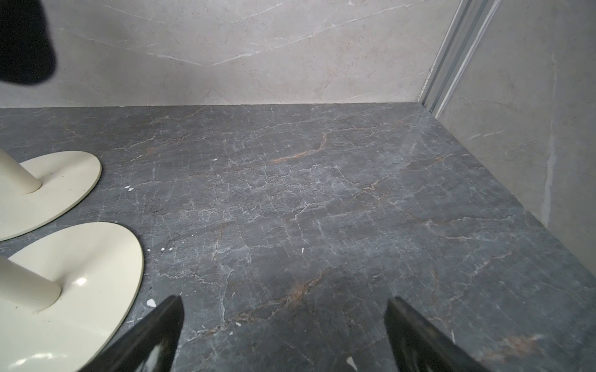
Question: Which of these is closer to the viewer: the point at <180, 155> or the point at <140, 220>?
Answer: The point at <140, 220>

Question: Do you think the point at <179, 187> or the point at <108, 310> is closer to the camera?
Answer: The point at <108, 310>

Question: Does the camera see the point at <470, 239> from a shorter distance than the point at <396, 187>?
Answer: Yes

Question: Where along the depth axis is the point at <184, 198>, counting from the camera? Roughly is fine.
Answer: Approximately 243 millimeters

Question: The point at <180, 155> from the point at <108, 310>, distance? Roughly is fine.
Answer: Approximately 190 millimeters

